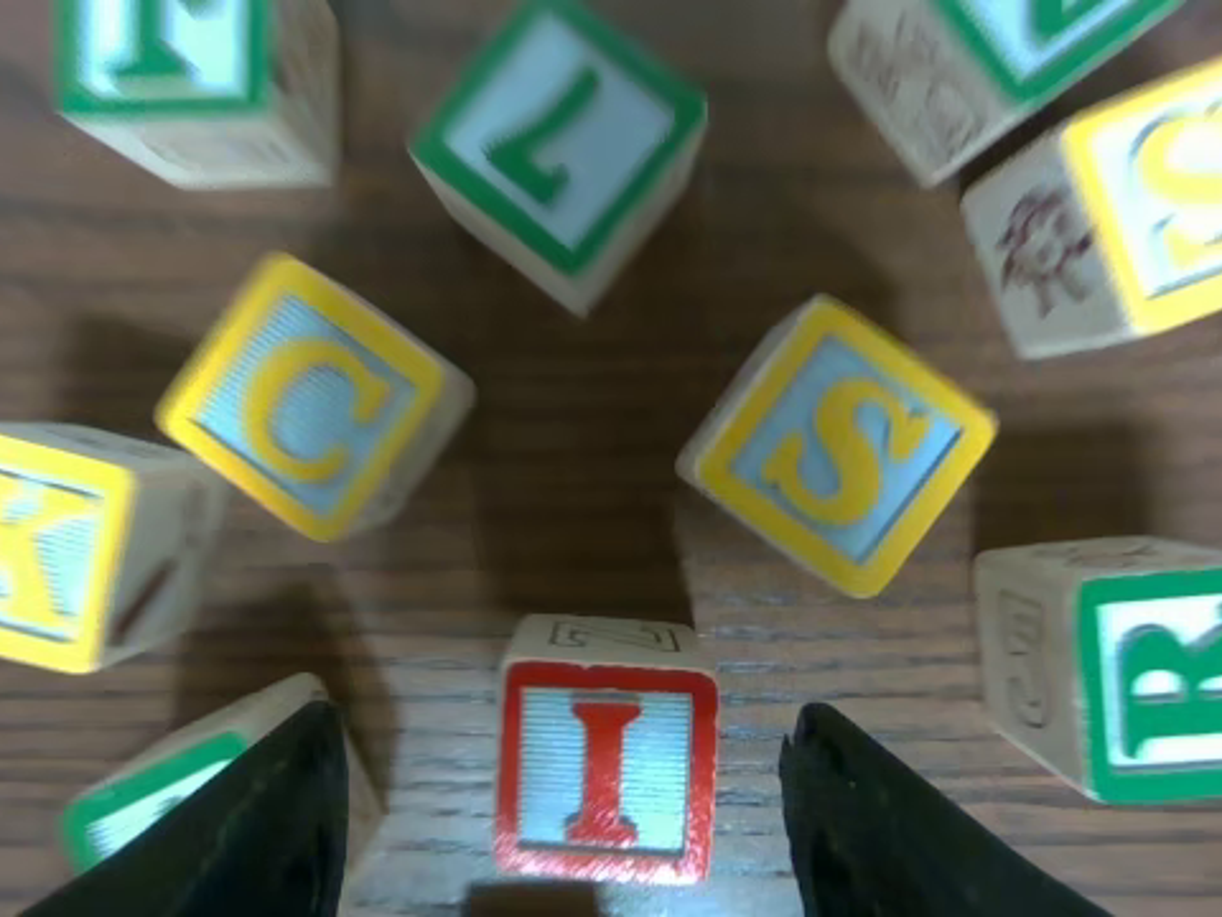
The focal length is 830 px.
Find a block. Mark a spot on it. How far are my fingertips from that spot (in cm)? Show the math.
Where the fingertips would meet: at (550, 752), depth ~ 9.5 cm
Block: at (838, 447), depth ~ 11.0 cm
Forward = object depth - fingertip depth = 11.0 - 9.5 = 1.5 cm
Right of the fingertips ~ 3.8 cm
Down from the fingertips ~ -3.5 cm
Straight-line distance = sqrt(forward**2 + right**2 + down**2) = sqrt(1.5**2 + 3.8**2 + (-3.5)**2) = 5.4 cm
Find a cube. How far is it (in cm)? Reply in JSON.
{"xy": [1149, 689], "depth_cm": 10.7}
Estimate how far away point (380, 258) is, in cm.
14.2
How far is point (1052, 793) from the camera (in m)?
0.138
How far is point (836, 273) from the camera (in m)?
0.138
